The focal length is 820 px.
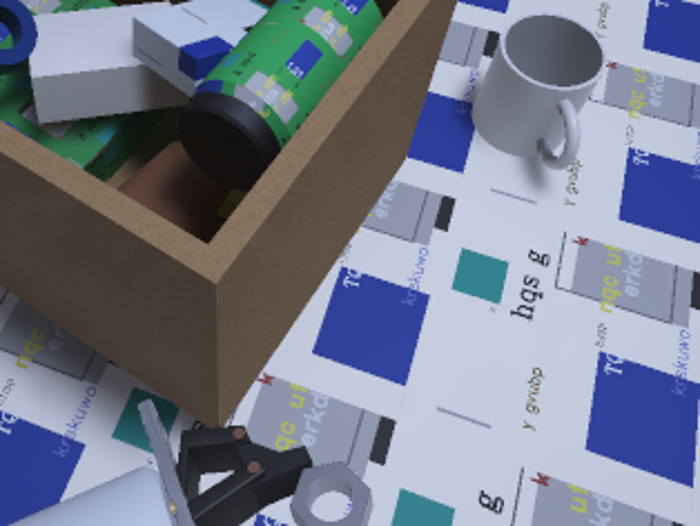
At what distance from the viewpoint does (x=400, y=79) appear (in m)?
0.471

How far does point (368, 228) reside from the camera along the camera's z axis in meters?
0.622

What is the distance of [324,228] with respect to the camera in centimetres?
49.7

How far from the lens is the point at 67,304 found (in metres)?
0.497

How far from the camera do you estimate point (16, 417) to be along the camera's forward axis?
519 millimetres

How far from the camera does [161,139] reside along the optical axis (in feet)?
2.074

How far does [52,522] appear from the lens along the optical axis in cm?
27.2
